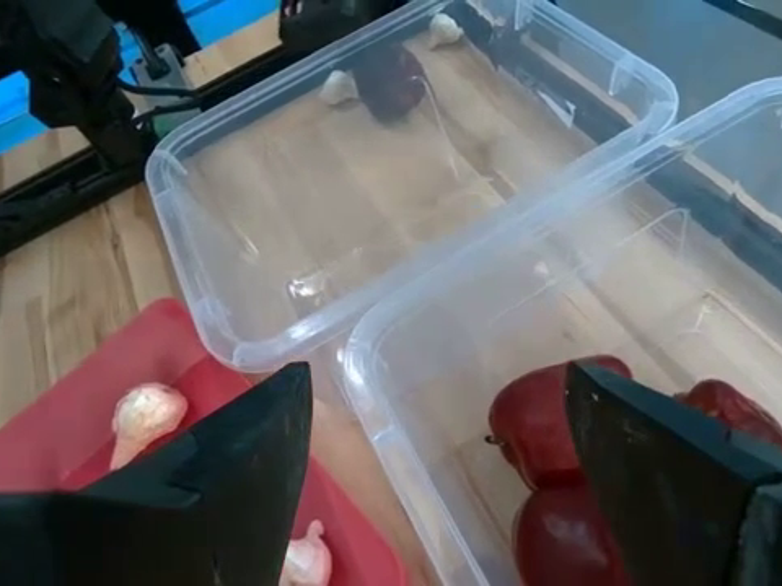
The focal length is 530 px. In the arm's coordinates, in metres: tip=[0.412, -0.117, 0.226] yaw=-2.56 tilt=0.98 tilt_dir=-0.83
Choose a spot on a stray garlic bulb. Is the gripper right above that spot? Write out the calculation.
Stray garlic bulb: pixel (152, 406)
Where the gripper would land: (508, 540)
Gap right in the picture ≈ -0.230 m
Gap up in the picture ≈ 0.093 m
Picture right, in the arm's axes = (cos(yaw), sin(yaw)) = (cos(-2.56), sin(-2.56)) = (-0.836, -0.549)
Picture up, in the arm's axes = (-sin(yaw), cos(yaw)) = (0.549, -0.836)
Move = gap right * picture right + gap up * picture up = -0.230 * (-0.836, -0.549) + 0.093 * (0.549, -0.836) = (0.243, 0.049) m
Goal = tip + move = (0.412, -0.117) + (0.243, 0.049) = (0.655, -0.068) m
Distance to move = sqrt(0.243^2 + 0.049^2) = 0.248 m
Lined up (within 0.02 m)? 0.248 >= 0.02, so no
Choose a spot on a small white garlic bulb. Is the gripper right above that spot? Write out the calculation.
Small white garlic bulb: pixel (341, 87)
Where the gripper would land: (508, 540)
Gap right in the picture ≈ -0.078 m
Gap up in the picture ≈ 0.273 m
Picture right, in the arm's axes = (cos(yaw), sin(yaw)) = (cos(-2.56), sin(-2.56)) = (-0.836, -0.549)
Picture up, in the arm's axes = (-sin(yaw), cos(yaw)) = (0.549, -0.836)
Move = gap right * picture right + gap up * picture up = -0.078 * (-0.836, -0.549) + 0.273 * (0.549, -0.836) = (0.215, -0.185) m
Goal = tip + move = (0.412, -0.117) + (0.215, -0.185) = (0.627, -0.302) m
Distance to move = sqrt(0.215^2 + (-0.185)^2) = 0.284 m
Lined up (within 0.02 m)? 0.284 >= 0.02, so no
